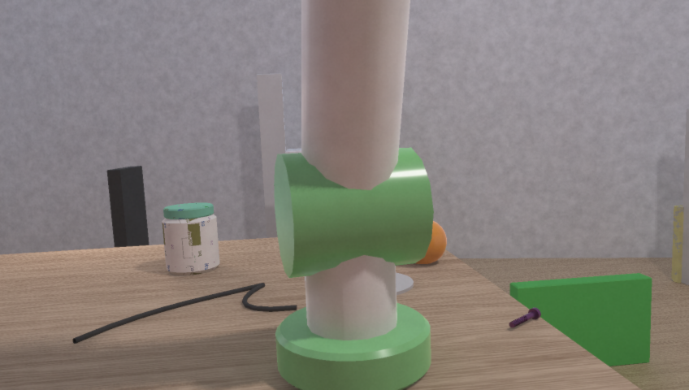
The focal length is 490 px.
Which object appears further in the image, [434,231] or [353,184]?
[434,231]

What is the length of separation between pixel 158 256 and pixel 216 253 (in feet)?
0.56

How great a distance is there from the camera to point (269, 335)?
0.48 meters

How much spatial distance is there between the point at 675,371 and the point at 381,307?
1.97 metres

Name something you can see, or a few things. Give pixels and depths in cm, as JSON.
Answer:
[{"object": "bolt", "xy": [531, 314], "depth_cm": 48.8}, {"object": "jar", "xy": [190, 239], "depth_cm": 71.0}]

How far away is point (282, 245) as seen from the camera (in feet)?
1.34

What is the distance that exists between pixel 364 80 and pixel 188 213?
0.46 m

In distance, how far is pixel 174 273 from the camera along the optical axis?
2.372 feet

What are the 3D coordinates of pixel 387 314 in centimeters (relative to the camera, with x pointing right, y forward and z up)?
(3.4, 38.9, -9.4)

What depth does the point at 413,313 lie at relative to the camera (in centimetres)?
43.0

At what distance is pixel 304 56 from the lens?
0.35 metres

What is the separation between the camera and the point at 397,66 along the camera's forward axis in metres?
0.34

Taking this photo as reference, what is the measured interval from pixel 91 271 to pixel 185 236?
0.18 m

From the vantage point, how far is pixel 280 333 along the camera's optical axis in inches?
15.69

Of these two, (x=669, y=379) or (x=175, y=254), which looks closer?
(x=175, y=254)

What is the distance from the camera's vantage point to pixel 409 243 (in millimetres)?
375

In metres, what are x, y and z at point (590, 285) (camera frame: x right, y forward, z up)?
(0.917, 1.846, -0.338)

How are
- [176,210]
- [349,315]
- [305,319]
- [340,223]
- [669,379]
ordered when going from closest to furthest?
[340,223]
[349,315]
[305,319]
[176,210]
[669,379]
